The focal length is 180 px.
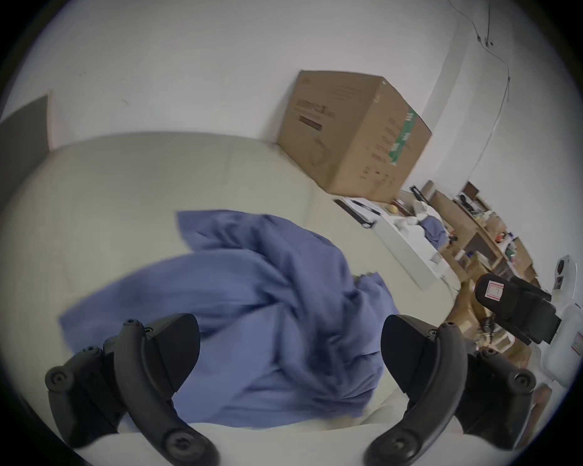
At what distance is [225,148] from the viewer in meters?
0.690

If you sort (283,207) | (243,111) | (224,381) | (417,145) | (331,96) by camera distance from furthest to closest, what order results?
(243,111) > (417,145) > (331,96) > (283,207) > (224,381)

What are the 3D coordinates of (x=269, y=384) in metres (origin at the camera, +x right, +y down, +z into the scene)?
(-0.028, 0.191, 0.171)

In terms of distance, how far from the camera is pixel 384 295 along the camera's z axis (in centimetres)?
31.3

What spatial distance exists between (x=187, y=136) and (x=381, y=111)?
2.790 ft

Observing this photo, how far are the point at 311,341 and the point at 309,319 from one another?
0.034m

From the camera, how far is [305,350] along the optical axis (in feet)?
0.696

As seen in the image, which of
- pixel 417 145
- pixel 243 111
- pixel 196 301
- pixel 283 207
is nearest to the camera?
pixel 196 301

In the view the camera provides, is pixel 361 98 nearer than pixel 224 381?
No

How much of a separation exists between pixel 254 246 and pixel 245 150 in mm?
607

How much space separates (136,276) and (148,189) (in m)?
0.265

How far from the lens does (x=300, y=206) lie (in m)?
0.520

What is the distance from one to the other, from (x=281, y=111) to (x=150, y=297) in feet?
3.633

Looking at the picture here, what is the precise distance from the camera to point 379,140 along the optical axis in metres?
0.581

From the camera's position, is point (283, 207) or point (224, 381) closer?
point (224, 381)

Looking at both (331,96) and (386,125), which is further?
(331,96)

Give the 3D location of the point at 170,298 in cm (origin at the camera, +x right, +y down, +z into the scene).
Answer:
(-16.6, 9.1, 20.0)

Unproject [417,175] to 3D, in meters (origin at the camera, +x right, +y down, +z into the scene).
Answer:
(1.622, -0.735, 1.846)

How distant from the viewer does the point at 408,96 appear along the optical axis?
1.068m

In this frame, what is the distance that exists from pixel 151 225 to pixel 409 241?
68.4 cm

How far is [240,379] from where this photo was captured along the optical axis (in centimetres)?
16.4

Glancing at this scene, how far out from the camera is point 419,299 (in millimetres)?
396

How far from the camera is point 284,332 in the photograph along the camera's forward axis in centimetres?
22.0
